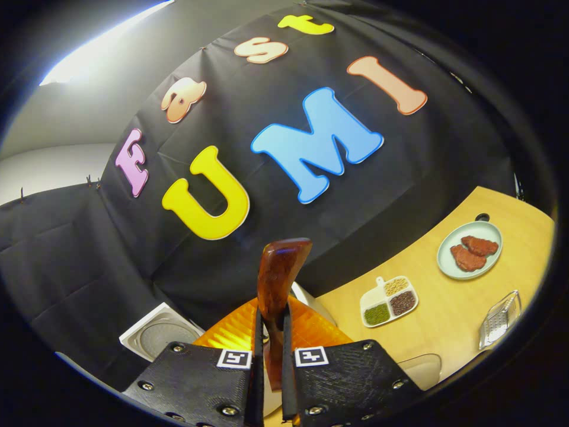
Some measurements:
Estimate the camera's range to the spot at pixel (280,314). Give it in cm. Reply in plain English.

The spot at pixel (280,314) is at a depth of 10.4 centimeters.

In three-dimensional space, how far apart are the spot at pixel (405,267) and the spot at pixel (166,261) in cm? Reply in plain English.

The spot at pixel (405,267) and the spot at pixel (166,261) are 102.0 centimeters apart.

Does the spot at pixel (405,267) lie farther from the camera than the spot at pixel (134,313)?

No.

